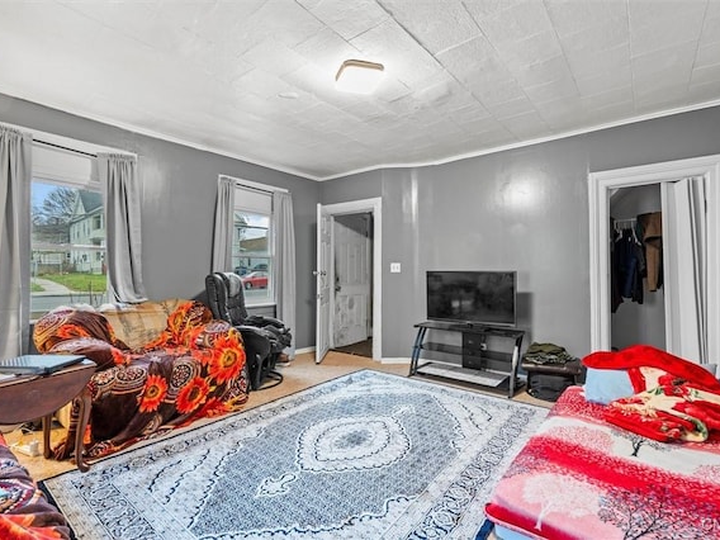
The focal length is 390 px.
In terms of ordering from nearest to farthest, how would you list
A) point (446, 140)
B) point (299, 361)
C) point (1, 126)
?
point (1, 126) → point (446, 140) → point (299, 361)

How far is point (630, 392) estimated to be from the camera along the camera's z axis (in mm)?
2059

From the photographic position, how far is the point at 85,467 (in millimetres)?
2119

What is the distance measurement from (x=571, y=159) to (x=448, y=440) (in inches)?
117

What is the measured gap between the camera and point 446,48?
7.86 ft

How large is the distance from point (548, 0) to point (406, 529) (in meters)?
2.63

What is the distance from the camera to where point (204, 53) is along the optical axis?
240 centimetres

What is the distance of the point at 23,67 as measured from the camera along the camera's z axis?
8.39 ft

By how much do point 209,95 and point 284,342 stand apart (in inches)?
93.1

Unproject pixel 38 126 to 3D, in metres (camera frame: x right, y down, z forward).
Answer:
(-2.61, -1.17, 3.06)

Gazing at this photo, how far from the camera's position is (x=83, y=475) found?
207cm

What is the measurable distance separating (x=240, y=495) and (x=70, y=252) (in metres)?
2.72

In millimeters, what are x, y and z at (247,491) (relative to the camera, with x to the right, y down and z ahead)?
(-581, 1141, 1980)

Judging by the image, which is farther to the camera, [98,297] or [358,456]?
[98,297]

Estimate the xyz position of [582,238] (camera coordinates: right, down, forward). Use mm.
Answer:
(2145, -300, 3823)

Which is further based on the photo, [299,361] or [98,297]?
[299,361]

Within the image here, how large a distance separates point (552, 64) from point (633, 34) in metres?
0.44

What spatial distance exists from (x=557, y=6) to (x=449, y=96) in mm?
1060

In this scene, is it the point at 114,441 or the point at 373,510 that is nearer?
the point at 373,510

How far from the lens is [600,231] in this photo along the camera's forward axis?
370 cm

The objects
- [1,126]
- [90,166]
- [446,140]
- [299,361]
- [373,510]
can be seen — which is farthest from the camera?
[299,361]

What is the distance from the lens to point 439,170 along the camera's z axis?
4.81 m

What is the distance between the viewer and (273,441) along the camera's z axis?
99.9 inches
